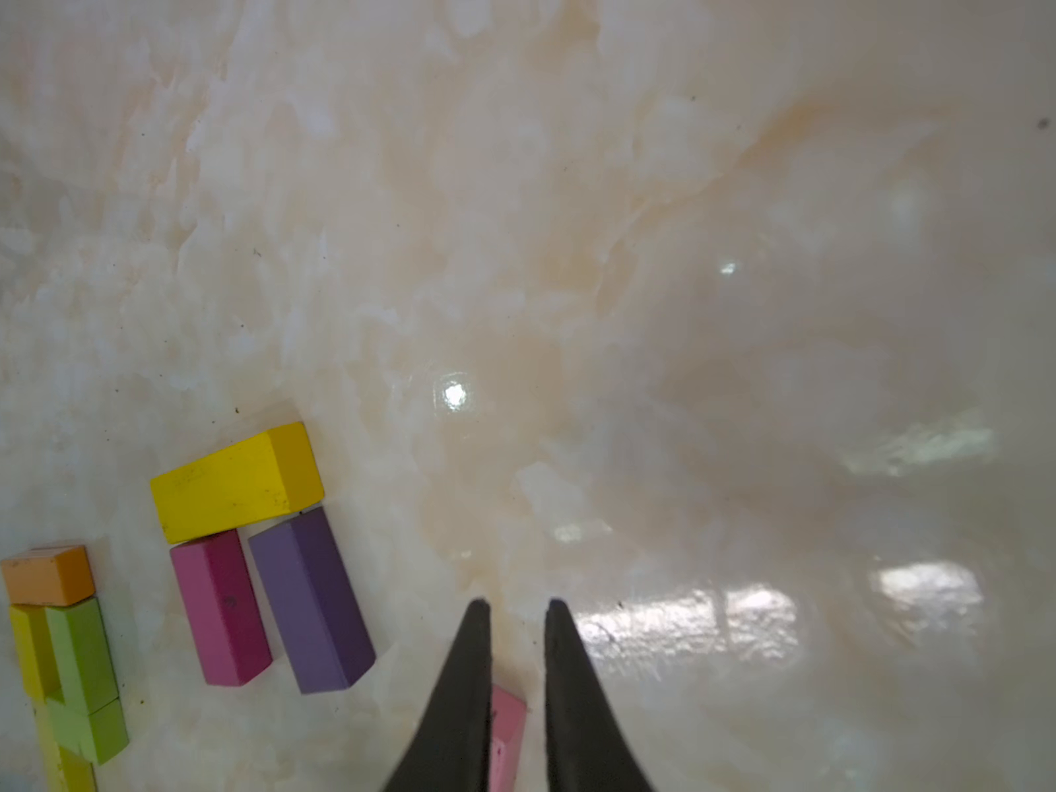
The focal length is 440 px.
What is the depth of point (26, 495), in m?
0.300
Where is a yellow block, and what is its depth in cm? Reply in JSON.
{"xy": [251, 482], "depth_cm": 17.0}
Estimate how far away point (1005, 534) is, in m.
0.093
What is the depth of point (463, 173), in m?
0.137
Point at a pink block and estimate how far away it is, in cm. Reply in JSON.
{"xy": [211, 570], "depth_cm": 19.0}
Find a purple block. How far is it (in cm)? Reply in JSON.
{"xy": [299, 565], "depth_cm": 16.3}
